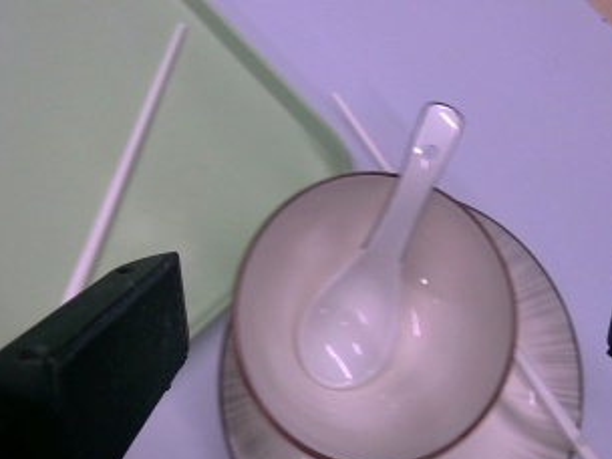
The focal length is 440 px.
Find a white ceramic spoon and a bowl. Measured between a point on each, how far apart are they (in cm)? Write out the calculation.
White ceramic spoon: pixel (377, 280), depth ≈ 20.0 cm
Bowl: pixel (457, 333), depth ≈ 20.7 cm
Difference across the image ≈ 4.6 cm
Depth difference = 20.7 − 20.0 = 0.7 cm
Straight-line distance = √(difference across the image² + depth difference²) = √(4.6² + 0.7²) = 4.7 cm
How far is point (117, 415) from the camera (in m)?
0.07
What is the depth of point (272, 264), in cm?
18.1
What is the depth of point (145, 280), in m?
0.08
